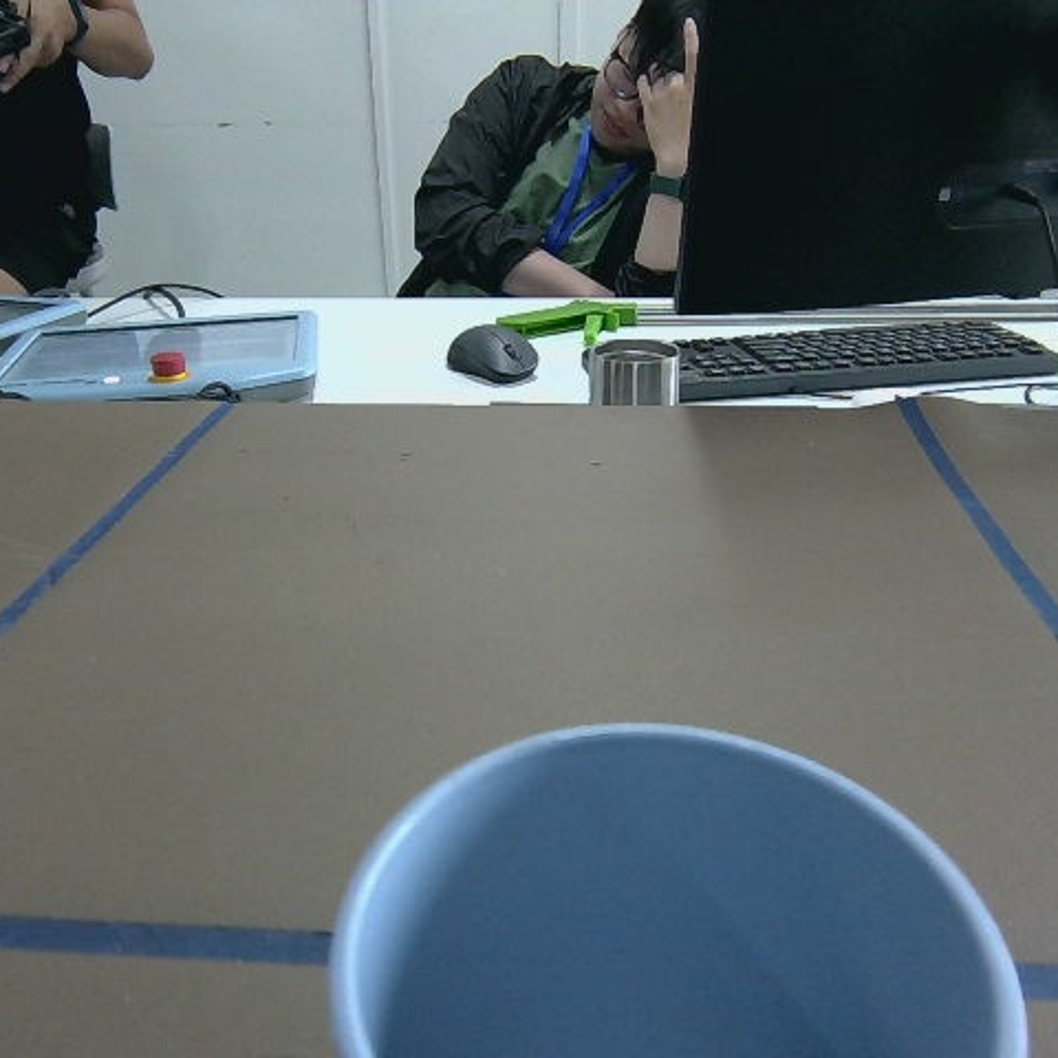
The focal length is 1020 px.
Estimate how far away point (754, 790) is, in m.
0.16
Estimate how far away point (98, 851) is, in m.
0.28
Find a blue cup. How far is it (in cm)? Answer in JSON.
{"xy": [816, 948], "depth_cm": 15.9}
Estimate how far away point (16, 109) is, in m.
1.55
